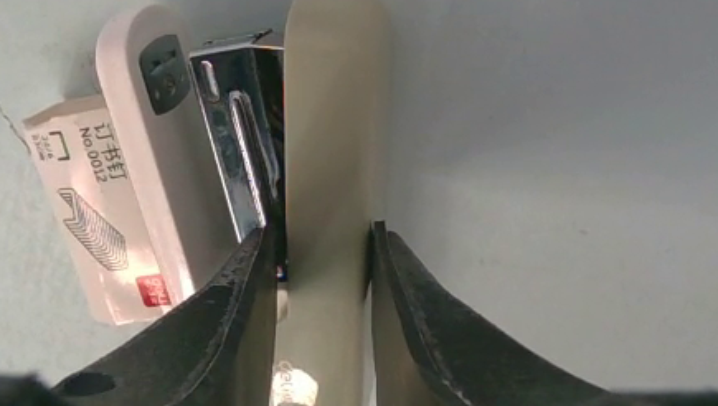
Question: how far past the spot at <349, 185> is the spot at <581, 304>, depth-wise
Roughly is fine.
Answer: 3 cm

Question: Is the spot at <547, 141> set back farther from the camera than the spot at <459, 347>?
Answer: yes

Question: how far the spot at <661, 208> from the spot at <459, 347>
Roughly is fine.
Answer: 9 cm

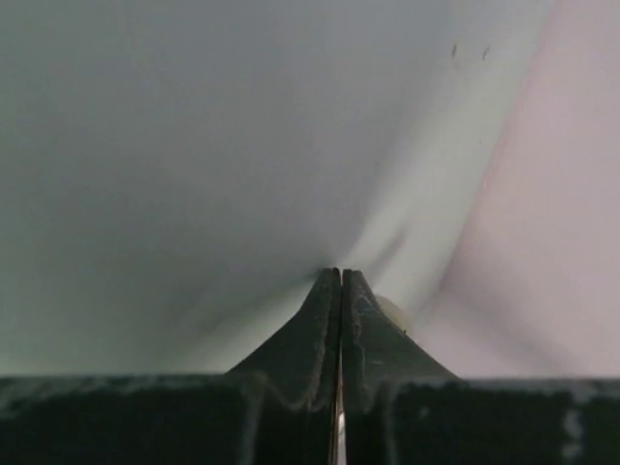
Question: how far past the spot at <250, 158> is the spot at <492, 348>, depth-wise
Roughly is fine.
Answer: 38 cm

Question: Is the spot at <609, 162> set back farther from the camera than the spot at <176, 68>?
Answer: yes

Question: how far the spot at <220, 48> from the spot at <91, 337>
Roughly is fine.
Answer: 5 cm

